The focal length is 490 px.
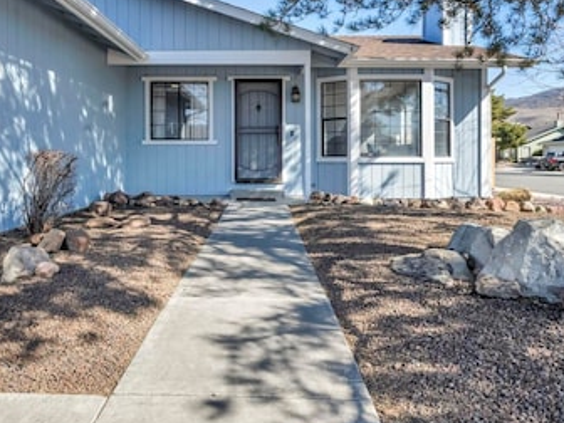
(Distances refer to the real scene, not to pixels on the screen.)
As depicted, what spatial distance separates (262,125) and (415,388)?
8.15 meters

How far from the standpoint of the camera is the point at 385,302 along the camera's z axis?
150 inches

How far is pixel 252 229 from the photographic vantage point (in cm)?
680

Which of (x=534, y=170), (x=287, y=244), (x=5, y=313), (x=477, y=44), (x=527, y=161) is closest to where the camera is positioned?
(x=5, y=313)

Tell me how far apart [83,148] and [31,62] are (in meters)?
1.89

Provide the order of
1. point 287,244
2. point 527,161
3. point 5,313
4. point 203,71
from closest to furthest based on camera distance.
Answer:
point 5,313 → point 287,244 → point 203,71 → point 527,161

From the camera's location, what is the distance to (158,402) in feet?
8.11

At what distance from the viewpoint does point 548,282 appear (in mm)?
3735

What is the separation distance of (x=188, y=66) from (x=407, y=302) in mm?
7219

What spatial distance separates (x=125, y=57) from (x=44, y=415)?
7.80 metres

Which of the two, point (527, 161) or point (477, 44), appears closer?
point (477, 44)

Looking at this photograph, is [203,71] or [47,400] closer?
[47,400]

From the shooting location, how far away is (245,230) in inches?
263

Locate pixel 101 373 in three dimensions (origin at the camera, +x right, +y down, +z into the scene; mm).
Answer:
(-986, 868, 2719)

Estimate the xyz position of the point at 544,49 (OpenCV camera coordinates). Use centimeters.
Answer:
(340, -213, 642)

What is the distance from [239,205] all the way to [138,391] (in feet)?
21.2

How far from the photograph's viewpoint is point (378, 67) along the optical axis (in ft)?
32.0

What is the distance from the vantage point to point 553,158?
4192cm

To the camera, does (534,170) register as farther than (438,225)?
Yes

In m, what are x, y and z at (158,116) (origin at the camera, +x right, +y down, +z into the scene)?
(-2.55, -1.97, 9.80)

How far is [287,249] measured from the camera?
18.5 ft

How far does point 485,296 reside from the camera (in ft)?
12.7

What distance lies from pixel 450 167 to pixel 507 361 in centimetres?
826
